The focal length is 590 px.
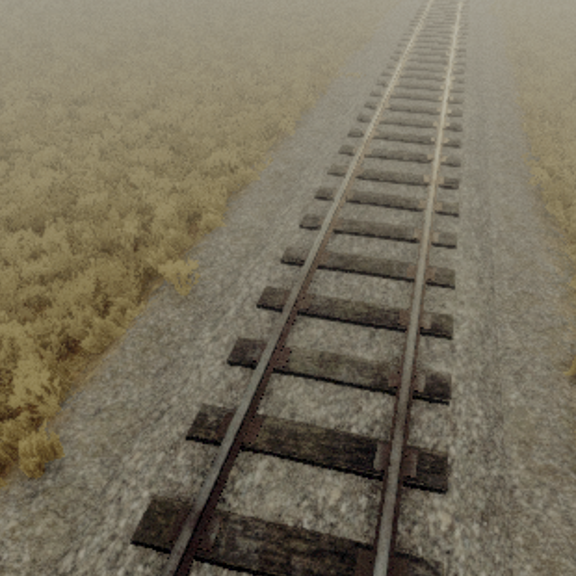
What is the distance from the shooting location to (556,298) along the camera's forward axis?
27.5 ft

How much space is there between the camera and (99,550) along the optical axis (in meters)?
5.34

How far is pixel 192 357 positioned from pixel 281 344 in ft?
3.49

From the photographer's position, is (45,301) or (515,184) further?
(515,184)

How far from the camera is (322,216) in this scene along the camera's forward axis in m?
9.78

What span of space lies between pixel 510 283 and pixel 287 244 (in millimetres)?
3340

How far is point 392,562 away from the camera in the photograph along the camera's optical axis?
510cm

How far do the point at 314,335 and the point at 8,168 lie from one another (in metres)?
8.54

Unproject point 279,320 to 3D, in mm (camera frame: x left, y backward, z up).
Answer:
(82, -7303, -328)

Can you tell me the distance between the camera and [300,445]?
6.05 meters

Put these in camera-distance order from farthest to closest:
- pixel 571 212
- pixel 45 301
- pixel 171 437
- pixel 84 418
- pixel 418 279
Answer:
1. pixel 571 212
2. pixel 45 301
3. pixel 418 279
4. pixel 84 418
5. pixel 171 437

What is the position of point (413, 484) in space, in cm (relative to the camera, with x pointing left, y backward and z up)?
(-115, -569, -171)

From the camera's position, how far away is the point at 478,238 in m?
9.38

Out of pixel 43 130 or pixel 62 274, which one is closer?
pixel 62 274

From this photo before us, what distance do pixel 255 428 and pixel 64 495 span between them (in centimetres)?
180

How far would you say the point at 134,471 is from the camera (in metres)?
5.98

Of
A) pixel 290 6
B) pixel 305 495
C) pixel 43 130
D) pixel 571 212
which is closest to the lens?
pixel 305 495

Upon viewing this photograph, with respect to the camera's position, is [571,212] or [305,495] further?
[571,212]

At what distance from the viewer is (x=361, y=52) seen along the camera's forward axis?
2041 centimetres

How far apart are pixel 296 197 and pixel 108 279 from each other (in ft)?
11.8

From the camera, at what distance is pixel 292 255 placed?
881cm

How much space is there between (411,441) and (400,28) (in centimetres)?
2168

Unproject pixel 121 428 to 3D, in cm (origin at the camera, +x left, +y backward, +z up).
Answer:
(168, -653, -136)
